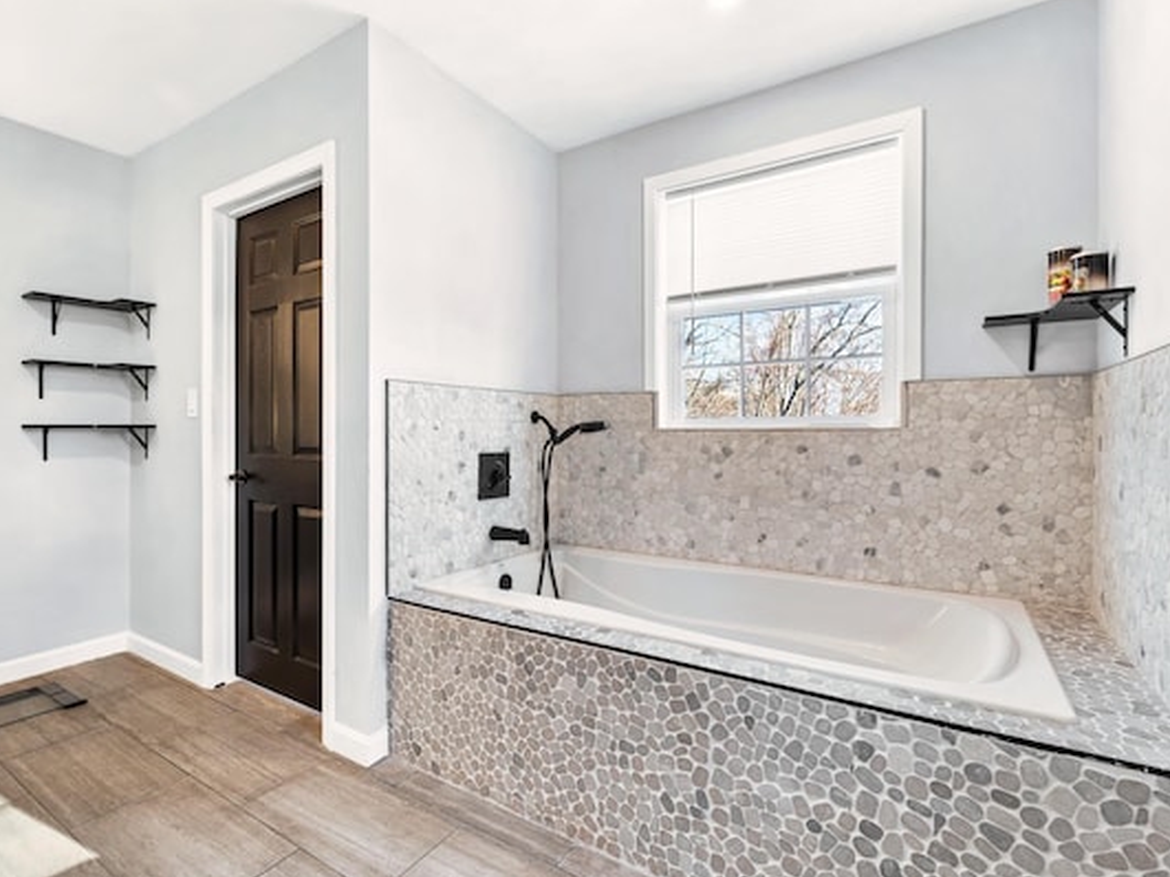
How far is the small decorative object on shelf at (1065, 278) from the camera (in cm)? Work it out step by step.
Edge pixels: (1057, 247), (1057, 301)
Real size ~ 15.5 cm
Size in the image = 301 - 247 = 54 px
Focal length ~ 610 px
Distance from the camera = focal length * real size / size in the image = 610 * 15.5 / 54 = 175.1 cm
